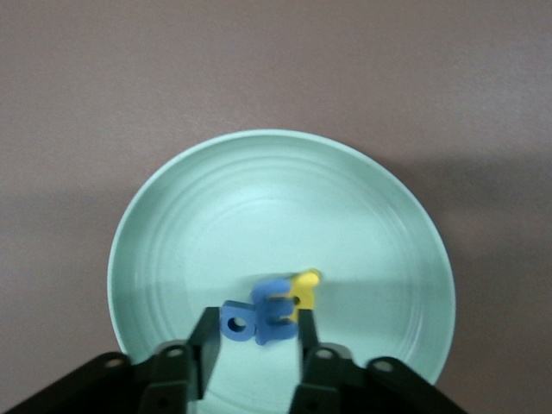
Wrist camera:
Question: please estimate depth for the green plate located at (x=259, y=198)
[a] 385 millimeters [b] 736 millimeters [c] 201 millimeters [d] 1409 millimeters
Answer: c

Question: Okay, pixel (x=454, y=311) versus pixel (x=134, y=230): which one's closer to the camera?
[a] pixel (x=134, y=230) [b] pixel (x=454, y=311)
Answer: b

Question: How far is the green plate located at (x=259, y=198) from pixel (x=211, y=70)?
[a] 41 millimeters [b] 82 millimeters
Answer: b

